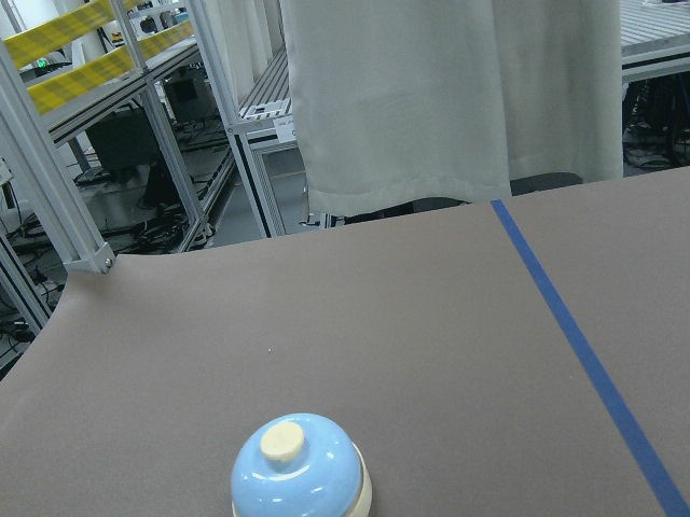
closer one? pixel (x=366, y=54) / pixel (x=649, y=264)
pixel (x=649, y=264)
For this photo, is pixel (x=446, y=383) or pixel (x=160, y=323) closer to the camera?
pixel (x=446, y=383)
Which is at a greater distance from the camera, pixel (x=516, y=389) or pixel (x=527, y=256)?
pixel (x=527, y=256)
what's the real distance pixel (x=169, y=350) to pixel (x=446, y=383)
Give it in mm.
205 mm
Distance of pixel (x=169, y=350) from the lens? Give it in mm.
370 mm
